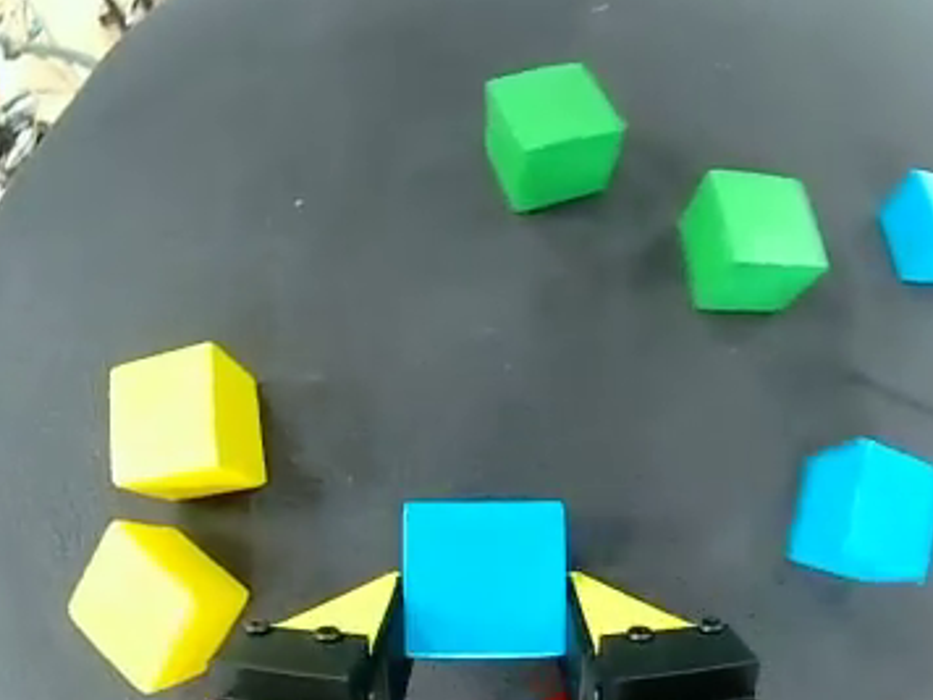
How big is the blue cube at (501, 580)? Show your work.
True size ~ 3.1 cm
Edge pixels: (402, 580), (567, 580)
Size in pixels = 567 - 402 = 165 px
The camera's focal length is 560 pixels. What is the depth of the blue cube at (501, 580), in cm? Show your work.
Depth = focal length * true size / size in pixels = 560 * 3.1 / 165 = 10.5 cm
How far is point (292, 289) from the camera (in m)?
0.150
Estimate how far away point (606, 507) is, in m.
0.135
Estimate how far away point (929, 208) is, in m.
0.143
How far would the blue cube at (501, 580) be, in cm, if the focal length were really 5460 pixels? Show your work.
Depth = focal length * true size / size in pixels = 5460 * 3.1 / 165 = 102.6 cm
